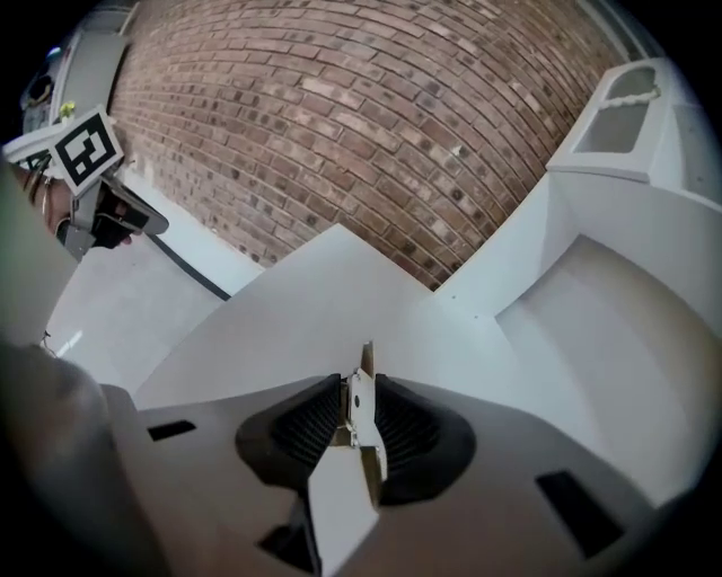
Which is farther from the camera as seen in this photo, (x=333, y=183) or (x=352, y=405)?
(x=333, y=183)

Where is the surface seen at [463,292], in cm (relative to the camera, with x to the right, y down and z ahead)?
(31.7, 0.3, 47.6)

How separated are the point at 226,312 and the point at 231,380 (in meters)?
0.064

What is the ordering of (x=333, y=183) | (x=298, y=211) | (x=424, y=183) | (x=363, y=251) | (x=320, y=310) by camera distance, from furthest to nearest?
(x=298, y=211) > (x=333, y=183) > (x=424, y=183) > (x=363, y=251) > (x=320, y=310)

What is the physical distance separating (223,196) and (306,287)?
73.3cm

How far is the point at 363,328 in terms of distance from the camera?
0.740 feet

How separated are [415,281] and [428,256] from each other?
15.5cm

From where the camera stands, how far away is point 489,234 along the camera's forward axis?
1.614 ft

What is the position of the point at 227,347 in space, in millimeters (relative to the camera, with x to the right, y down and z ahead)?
(-108, 46, 116)

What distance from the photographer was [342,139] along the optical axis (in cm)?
41.5

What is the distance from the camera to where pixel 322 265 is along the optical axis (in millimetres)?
275

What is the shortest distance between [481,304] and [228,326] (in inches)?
24.62

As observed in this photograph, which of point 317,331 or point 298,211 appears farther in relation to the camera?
point 298,211

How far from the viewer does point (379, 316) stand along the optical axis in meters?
0.265

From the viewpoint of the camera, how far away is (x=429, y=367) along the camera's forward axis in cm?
24.2

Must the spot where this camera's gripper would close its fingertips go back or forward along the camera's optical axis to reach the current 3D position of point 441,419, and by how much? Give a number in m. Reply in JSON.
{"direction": "back", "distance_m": 0.053}

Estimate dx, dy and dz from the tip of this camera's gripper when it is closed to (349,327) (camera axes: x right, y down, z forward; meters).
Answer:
(-0.006, -0.008, 0.105)

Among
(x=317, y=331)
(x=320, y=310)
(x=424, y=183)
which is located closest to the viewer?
(x=317, y=331)

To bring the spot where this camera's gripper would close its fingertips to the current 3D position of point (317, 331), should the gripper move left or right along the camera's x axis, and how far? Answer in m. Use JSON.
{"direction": "left", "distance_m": 0.039}

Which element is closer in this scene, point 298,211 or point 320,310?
point 320,310

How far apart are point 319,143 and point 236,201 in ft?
1.368

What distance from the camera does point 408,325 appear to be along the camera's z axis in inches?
11.65

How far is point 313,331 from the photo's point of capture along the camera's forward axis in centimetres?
17.7

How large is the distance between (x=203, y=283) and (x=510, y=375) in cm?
138.9

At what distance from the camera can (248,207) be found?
57.6cm

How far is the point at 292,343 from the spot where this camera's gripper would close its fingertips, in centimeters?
7.5

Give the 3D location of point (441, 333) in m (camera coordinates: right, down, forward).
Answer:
(0.179, 0.091, 0.347)
